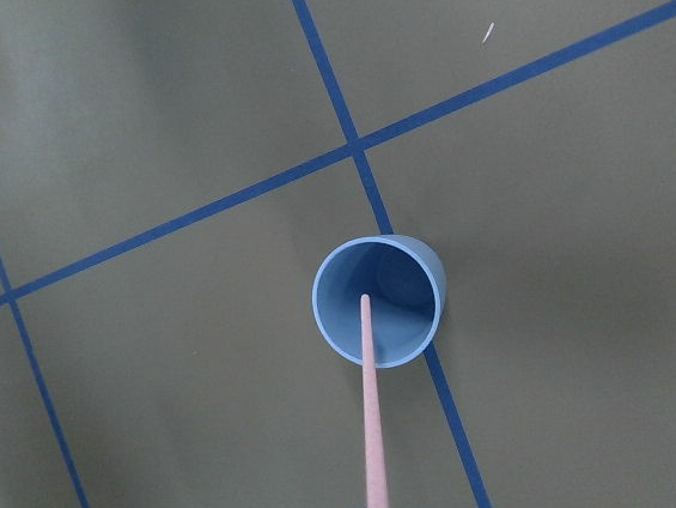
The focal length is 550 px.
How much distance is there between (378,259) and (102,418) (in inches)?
13.20

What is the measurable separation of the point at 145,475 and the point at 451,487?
0.298 m

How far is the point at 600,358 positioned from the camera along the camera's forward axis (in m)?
0.392

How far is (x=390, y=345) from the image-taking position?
366 mm

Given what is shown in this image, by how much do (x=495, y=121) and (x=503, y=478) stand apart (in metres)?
0.268

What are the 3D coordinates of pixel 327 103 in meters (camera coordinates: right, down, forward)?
(-0.008, -0.118, 0.433)

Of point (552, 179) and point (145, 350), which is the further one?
point (145, 350)

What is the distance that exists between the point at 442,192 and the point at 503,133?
0.060 m

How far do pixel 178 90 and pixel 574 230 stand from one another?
1.113 ft

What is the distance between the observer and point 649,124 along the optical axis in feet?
1.188

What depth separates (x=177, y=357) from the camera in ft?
1.684

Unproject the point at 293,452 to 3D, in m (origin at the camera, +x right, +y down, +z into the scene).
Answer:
(-0.039, 0.172, 0.486)

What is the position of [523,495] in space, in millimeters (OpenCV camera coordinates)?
(141, 183, 424)

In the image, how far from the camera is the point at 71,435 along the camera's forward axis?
57.1cm

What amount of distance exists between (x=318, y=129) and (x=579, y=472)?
32.3cm

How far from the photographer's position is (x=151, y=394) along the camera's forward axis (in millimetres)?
529

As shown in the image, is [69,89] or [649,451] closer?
[649,451]

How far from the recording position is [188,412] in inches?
20.38

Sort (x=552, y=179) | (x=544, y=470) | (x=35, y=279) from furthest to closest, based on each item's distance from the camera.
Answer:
(x=35, y=279) > (x=544, y=470) > (x=552, y=179)

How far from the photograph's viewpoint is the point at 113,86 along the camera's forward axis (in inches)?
19.56

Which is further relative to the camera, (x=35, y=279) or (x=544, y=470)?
(x=35, y=279)

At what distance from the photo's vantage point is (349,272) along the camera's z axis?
0.383 meters

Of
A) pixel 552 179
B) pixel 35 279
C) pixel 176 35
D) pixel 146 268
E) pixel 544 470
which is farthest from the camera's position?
pixel 35 279
